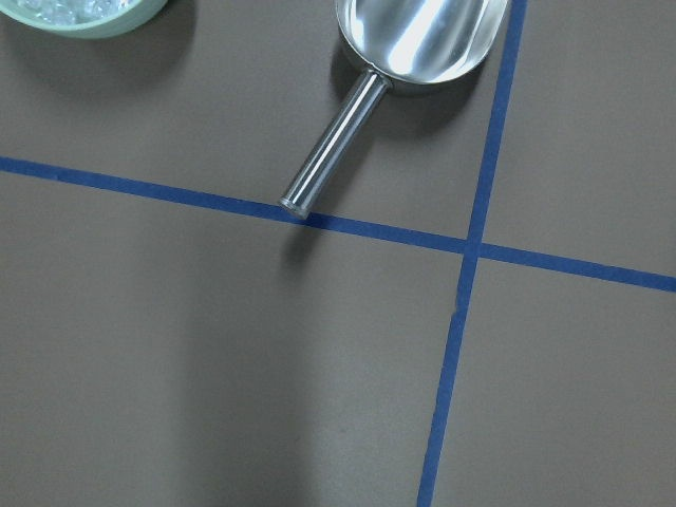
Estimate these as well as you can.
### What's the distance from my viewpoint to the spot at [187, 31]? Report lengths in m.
0.328 metres

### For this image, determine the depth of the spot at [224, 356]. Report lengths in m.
0.333 metres

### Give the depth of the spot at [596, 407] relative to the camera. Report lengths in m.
0.326 metres

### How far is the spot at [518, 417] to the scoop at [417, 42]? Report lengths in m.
0.252 metres

